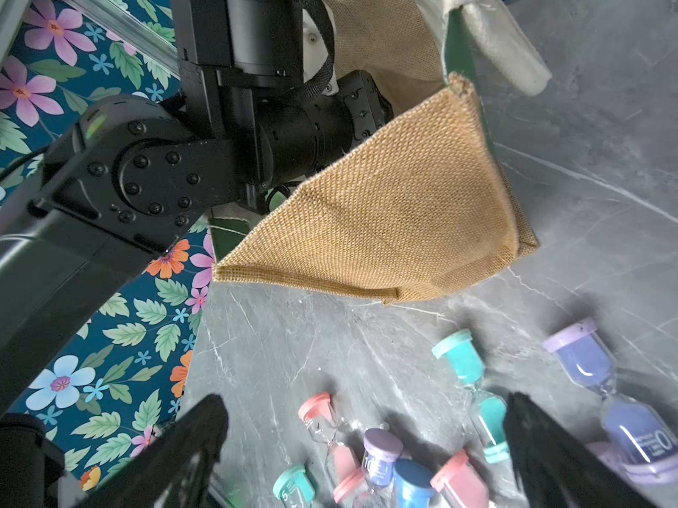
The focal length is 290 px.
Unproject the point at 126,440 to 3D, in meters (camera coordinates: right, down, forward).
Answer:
(-0.446, 0.367, 0.637)

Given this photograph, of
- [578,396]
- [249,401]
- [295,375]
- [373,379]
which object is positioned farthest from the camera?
[249,401]

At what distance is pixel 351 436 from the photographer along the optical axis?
365mm

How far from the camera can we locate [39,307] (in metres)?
0.145

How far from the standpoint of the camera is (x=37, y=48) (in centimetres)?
49.7

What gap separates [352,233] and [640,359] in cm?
25.4

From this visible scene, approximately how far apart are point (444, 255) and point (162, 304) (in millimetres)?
660

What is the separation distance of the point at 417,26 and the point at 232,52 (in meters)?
0.226

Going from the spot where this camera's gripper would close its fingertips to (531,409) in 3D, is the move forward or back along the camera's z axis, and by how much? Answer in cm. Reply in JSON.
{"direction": "back", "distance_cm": 1.8}

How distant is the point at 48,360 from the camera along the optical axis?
0.517 feet

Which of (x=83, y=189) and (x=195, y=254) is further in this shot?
(x=195, y=254)

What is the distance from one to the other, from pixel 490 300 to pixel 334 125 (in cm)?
23.0

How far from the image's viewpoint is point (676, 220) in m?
0.220

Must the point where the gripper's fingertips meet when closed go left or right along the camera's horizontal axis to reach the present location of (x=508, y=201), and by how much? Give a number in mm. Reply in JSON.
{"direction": "right", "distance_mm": 106}

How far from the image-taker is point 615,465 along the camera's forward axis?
0.197m

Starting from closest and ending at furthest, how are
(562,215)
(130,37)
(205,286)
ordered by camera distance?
(562,215) < (130,37) < (205,286)

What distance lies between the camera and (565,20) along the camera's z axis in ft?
1.011

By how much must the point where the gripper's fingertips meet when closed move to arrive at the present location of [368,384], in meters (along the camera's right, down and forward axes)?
(0.033, 0.107, 0.269)

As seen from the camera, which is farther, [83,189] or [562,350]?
[562,350]

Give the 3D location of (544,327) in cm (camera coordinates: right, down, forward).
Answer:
(19.7, 6.6, 26.3)

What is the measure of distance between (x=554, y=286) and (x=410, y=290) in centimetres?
14.0

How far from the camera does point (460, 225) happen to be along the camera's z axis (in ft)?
0.667

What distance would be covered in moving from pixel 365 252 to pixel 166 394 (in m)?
0.697

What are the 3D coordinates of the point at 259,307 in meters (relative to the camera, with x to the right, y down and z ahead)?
(-0.144, 0.091, 0.536)

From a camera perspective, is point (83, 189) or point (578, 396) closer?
point (83, 189)

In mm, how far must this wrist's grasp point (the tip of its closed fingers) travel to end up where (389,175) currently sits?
111

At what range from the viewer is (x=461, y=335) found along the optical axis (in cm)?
27.5
